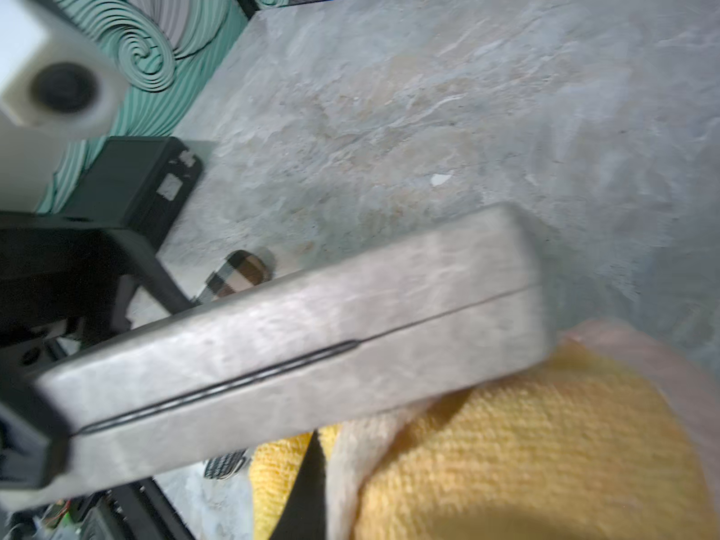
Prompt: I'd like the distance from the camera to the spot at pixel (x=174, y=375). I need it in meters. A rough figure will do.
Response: 0.07 m

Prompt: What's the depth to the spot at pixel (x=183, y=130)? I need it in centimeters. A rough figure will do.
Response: 60 cm

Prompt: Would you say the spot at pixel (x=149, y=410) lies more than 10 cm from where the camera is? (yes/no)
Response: No

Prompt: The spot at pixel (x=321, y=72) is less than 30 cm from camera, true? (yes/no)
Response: No

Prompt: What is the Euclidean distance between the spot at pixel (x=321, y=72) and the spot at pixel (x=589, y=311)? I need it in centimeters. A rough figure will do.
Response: 49 cm

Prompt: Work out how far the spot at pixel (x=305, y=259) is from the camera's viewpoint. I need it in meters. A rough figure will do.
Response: 0.35 m

